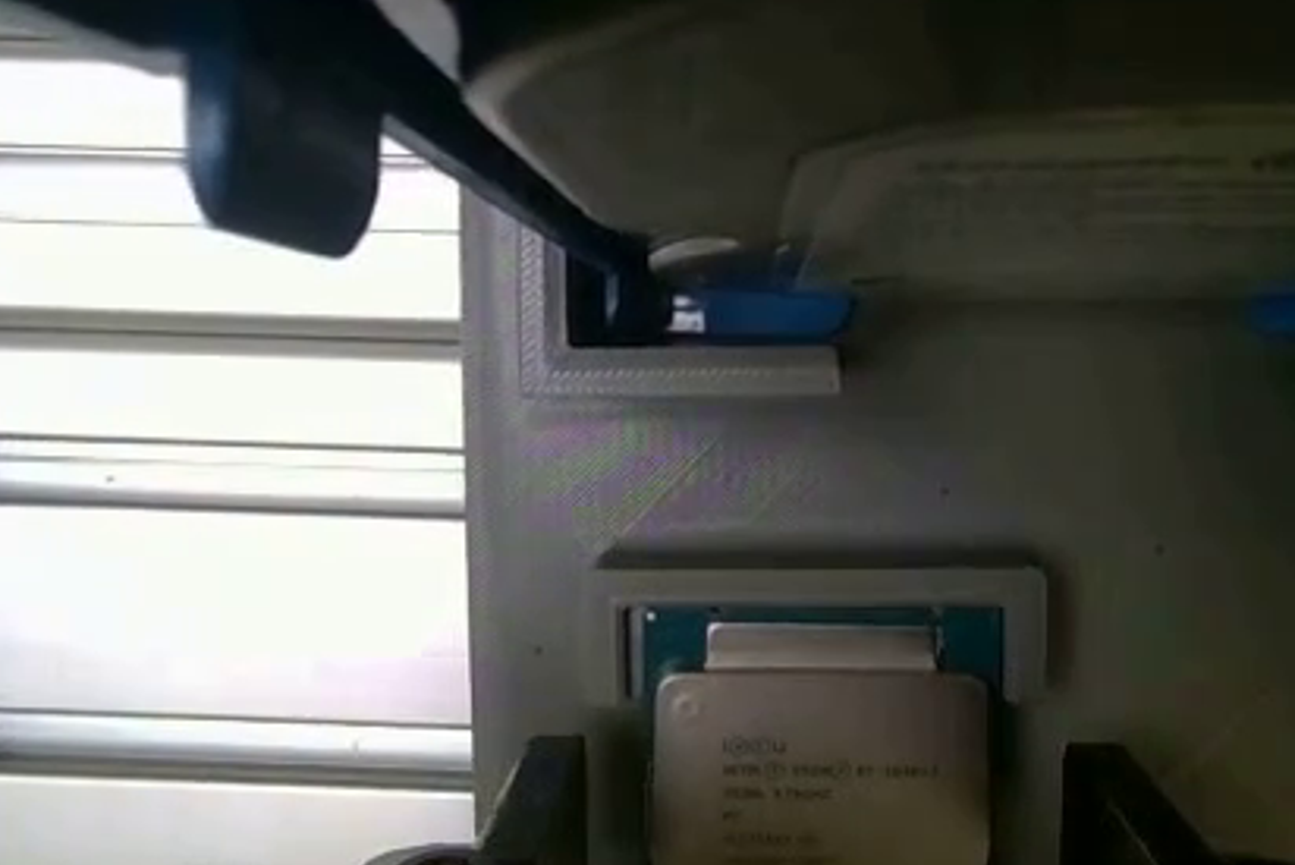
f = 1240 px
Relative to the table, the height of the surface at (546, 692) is 0 cm.
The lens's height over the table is 16 cm.
